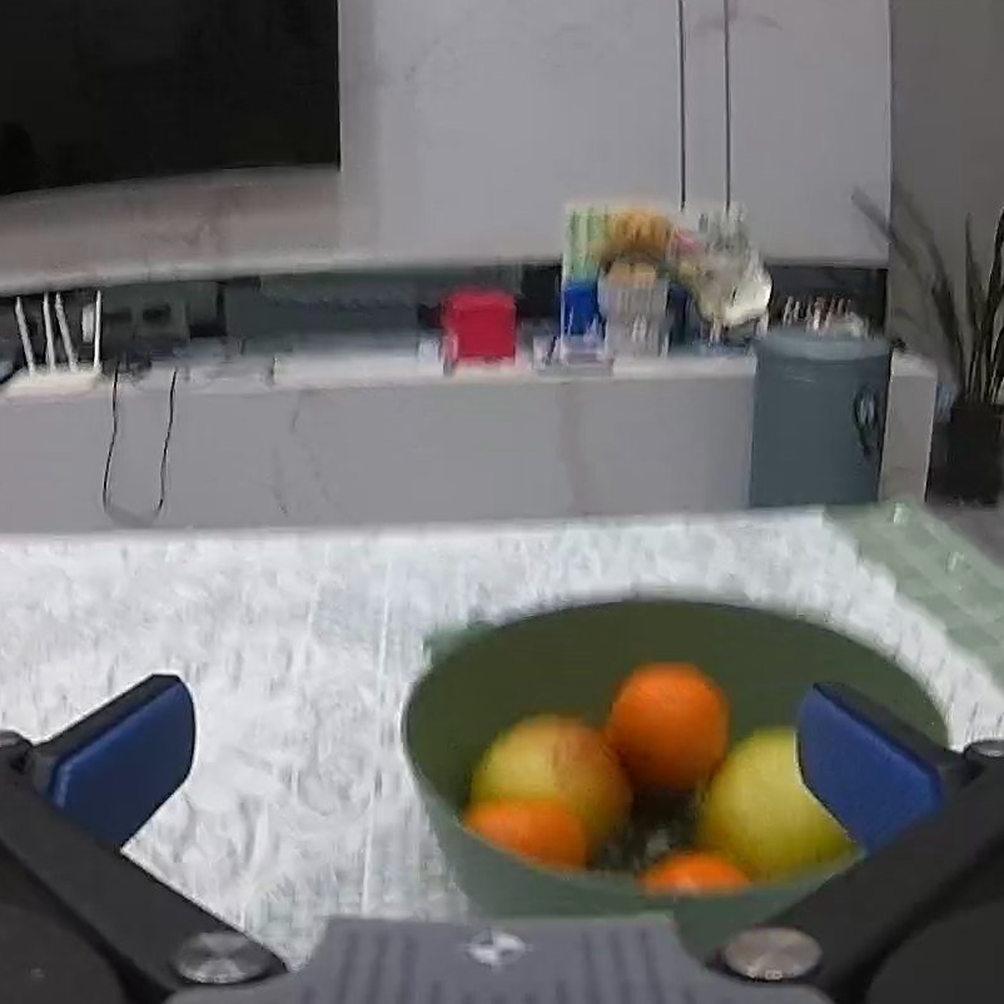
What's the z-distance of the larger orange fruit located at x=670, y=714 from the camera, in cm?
Roughly 33.6 centimeters

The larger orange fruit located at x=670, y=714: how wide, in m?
Roughly 0.047 meters

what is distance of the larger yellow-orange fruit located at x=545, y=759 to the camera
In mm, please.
Roughly 339 millimeters

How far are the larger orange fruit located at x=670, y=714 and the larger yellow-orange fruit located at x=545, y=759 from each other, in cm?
Roughly 4.9 centimeters

